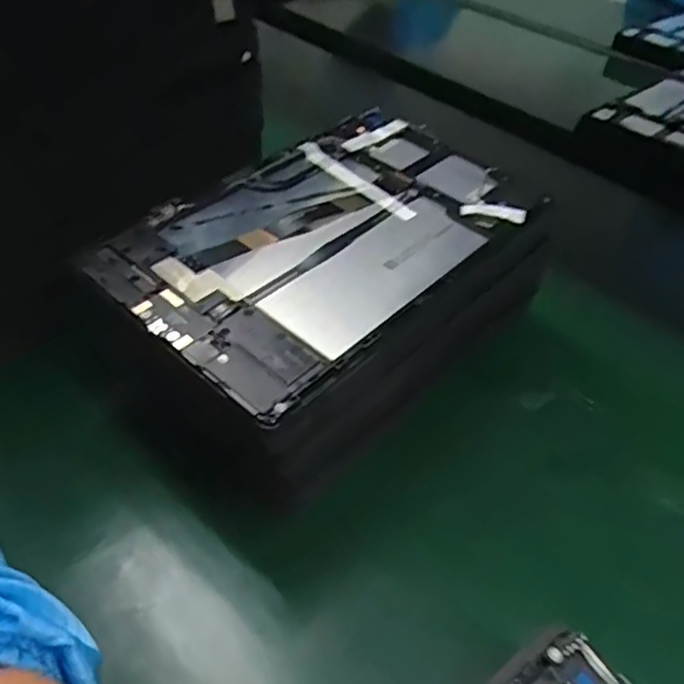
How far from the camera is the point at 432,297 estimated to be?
0.311m

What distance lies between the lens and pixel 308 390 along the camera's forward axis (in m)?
0.265

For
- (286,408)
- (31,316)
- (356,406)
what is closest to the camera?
(286,408)

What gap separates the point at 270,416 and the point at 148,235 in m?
0.136

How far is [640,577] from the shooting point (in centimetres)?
33.4

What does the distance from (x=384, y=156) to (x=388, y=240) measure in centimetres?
8.2

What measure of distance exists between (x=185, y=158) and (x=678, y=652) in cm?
43.1

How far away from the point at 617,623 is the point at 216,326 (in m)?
0.254

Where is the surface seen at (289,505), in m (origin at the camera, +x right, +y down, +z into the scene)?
(-0.027, 0.083, 0.318)

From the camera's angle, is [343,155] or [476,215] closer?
[476,215]

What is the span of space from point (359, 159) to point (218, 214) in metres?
0.106

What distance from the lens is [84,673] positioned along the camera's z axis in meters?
0.222

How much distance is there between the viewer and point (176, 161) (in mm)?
458

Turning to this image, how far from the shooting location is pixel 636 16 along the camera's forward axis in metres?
1.254

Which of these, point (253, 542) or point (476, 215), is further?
point (476, 215)

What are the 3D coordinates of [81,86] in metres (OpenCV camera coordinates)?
(-0.092, -0.090, 0.222)

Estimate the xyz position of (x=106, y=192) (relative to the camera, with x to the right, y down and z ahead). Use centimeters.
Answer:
(-15.5, -9.8, 41.1)

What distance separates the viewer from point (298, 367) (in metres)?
0.269

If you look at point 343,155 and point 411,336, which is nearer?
point 411,336

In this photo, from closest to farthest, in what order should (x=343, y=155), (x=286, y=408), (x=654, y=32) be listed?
(x=286, y=408) < (x=343, y=155) < (x=654, y=32)

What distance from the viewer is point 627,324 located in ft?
1.808

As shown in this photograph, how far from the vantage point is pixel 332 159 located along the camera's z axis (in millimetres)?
401

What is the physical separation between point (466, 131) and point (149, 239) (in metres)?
0.548
